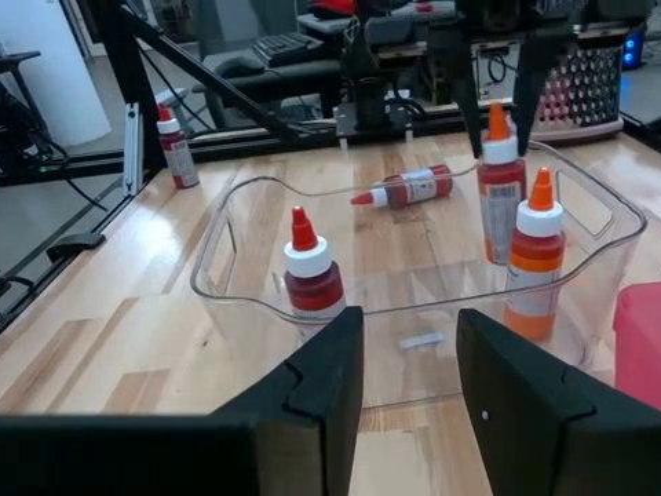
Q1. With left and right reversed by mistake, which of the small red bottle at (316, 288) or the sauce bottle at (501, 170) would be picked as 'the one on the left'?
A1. The sauce bottle

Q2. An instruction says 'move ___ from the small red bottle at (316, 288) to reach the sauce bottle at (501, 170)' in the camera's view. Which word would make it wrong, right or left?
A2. Left

